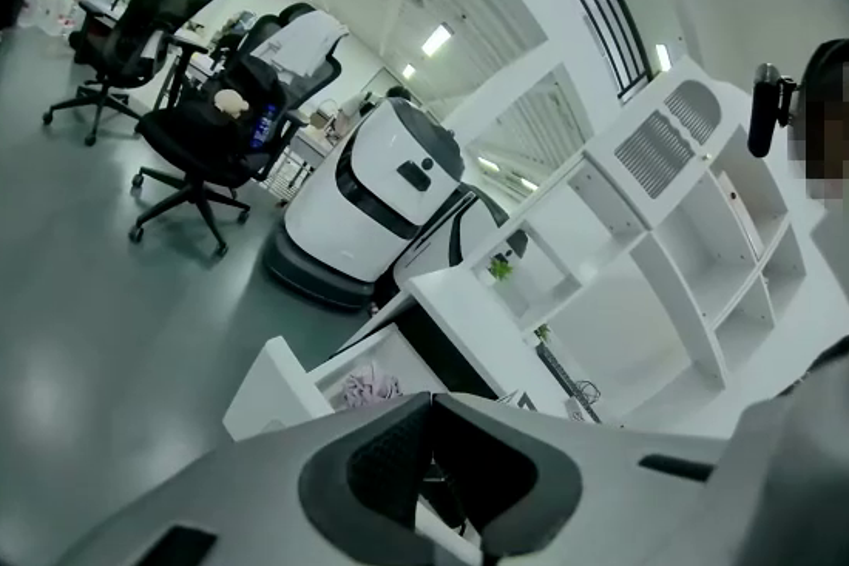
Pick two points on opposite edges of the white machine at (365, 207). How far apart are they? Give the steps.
Actual size ≈ 55.6 cm
Edge pixels: (318, 170), (409, 241)
Size in pixels = √((409 - 318)² + (241 - 170)²) = 115 px
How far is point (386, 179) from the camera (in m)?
0.935
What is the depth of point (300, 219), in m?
0.994
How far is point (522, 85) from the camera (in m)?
1.387
